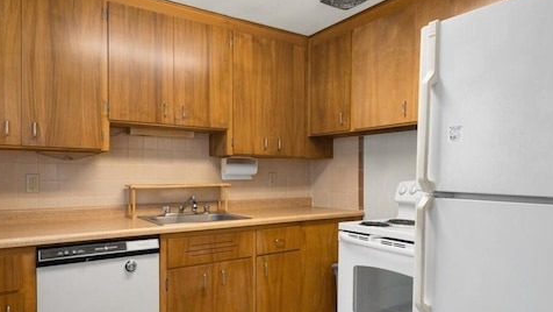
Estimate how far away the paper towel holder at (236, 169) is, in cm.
307.0
